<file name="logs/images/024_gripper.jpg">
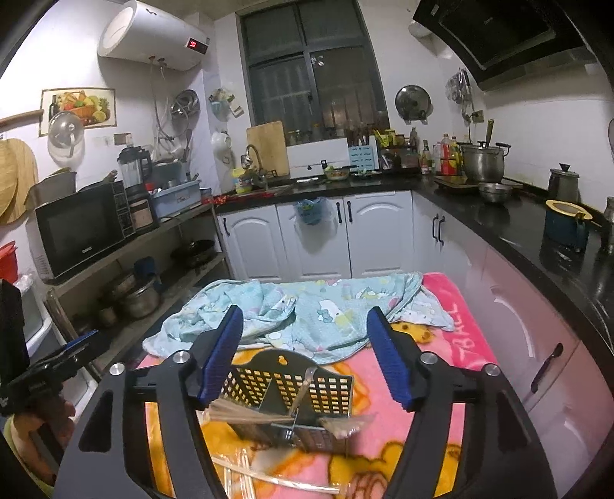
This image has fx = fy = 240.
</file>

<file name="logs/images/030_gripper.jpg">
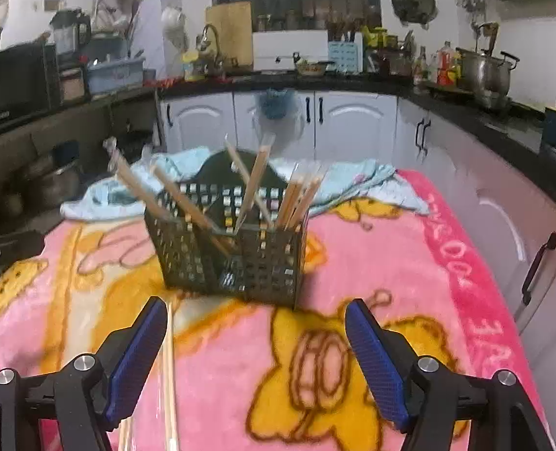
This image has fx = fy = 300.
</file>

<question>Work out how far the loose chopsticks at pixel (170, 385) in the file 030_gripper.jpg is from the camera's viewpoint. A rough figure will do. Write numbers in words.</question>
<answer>twenty-four centimetres</answer>
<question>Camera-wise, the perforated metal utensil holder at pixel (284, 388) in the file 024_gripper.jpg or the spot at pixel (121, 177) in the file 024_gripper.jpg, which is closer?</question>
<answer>the perforated metal utensil holder at pixel (284, 388) in the file 024_gripper.jpg</answer>
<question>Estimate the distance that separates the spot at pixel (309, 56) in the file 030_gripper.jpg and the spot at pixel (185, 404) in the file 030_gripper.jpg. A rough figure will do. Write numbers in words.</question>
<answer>one hundred ninety-six centimetres</answer>
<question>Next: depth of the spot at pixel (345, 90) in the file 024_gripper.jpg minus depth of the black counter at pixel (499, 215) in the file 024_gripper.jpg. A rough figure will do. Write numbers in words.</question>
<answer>one hundred eleven centimetres</answer>
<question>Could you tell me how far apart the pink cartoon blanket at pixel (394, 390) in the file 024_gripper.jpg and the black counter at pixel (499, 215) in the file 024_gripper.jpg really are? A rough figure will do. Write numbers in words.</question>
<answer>seventy centimetres</answer>
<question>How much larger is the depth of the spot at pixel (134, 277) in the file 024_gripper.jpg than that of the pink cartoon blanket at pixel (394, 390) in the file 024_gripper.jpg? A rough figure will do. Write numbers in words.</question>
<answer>eighty-six centimetres</answer>
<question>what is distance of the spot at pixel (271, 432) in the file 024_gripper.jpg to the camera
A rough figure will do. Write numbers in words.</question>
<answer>twenty-four centimetres</answer>
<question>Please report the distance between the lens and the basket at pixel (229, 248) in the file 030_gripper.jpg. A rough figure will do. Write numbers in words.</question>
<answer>thirty-one centimetres</answer>
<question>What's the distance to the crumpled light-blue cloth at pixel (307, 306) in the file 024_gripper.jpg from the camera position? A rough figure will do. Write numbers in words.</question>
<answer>fifty-four centimetres</answer>
